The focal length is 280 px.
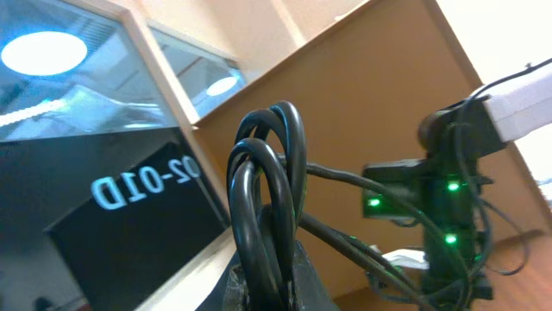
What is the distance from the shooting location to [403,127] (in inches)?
33.18

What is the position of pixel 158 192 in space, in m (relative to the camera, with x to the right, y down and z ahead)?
(-0.355, 0.108, 0.838)

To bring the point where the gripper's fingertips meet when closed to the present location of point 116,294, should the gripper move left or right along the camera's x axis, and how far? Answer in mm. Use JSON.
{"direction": "left", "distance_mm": 341}

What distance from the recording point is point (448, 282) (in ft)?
0.962

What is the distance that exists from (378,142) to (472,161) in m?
0.589

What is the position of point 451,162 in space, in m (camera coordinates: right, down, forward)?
(0.188, 0.007, 0.300)

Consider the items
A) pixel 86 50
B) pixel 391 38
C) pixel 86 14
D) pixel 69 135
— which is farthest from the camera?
pixel 86 14

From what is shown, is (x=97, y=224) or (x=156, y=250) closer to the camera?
(x=97, y=224)

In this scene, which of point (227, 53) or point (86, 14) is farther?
point (227, 53)

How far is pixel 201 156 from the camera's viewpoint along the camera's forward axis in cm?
108.4

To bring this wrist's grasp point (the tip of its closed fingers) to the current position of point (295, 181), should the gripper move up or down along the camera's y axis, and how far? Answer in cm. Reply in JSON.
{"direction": "up", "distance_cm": 2.6}

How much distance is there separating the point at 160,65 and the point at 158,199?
569 millimetres

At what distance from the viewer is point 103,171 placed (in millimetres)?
715

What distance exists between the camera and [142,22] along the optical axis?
1.142m

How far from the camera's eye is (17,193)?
0.538 meters

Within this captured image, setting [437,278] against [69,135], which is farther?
[69,135]

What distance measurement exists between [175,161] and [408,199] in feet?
2.691

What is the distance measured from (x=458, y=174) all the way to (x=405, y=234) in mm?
671

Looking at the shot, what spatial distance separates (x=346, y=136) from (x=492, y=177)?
42.7 cm

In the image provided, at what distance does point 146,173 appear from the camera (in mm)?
836

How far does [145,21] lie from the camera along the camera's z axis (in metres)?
1.162

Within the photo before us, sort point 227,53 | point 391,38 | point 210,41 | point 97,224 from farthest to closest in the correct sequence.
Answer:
point 227,53 > point 210,41 > point 391,38 > point 97,224

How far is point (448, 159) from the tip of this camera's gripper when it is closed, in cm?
27.9

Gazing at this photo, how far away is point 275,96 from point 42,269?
72.4 centimetres

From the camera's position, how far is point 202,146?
1.078 m

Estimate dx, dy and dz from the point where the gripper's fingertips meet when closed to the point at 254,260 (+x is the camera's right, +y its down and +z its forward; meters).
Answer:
(-0.004, -0.008, -0.027)

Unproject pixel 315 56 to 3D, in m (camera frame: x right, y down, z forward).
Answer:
(0.119, -0.307, 0.865)
